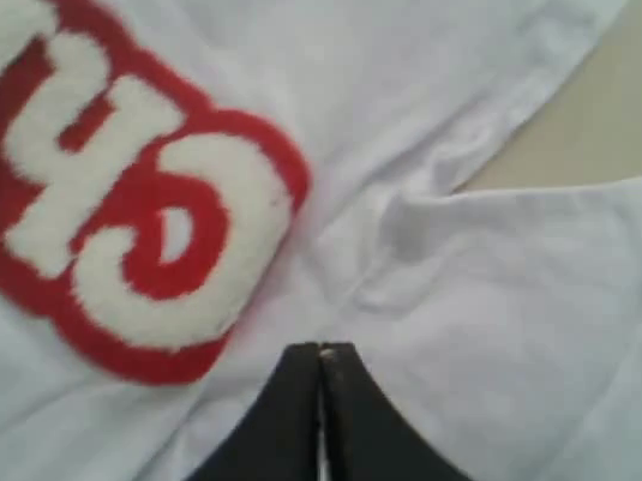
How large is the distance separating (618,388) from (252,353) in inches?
5.16

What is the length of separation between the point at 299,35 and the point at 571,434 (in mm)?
170

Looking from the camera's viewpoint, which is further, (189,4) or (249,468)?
(189,4)

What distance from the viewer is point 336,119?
0.206 m

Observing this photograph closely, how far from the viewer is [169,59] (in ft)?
0.672

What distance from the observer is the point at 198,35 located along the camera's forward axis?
207mm

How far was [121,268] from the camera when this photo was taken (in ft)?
0.653

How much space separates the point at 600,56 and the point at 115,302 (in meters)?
0.199

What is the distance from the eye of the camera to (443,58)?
21.9cm

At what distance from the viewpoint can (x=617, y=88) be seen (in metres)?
0.227

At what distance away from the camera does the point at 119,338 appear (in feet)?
0.648

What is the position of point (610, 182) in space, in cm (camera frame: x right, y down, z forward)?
(10.7, -2.1, 22.2)

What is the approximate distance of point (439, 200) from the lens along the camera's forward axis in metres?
0.210

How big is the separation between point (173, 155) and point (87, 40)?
0.156 ft

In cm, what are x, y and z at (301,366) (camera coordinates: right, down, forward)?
(-0.3, 2.2, 10.3)

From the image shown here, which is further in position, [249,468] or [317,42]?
[317,42]

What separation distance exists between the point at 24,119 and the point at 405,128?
0.130 meters

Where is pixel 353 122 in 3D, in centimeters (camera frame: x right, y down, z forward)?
(1.1, -4.2, 20.8)

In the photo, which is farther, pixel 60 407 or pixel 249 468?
pixel 60 407

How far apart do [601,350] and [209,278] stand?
0.464 ft

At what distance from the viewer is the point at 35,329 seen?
204mm
